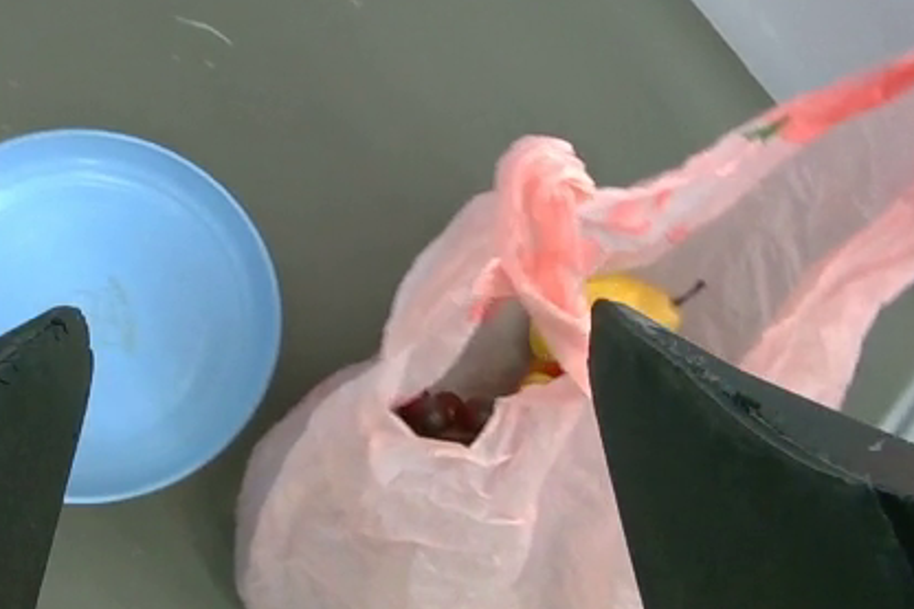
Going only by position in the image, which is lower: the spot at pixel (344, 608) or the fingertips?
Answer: The spot at pixel (344, 608).
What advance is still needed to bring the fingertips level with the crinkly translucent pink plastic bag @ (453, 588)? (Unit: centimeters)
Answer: 1.2 centimeters.
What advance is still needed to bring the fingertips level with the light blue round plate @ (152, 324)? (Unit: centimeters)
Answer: 17.5 centimeters.
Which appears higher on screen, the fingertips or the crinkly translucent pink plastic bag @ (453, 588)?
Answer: The fingertips.
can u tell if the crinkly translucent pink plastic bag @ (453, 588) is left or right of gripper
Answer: Right.
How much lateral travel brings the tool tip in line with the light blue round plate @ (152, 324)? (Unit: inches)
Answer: Left 3.9 inches.
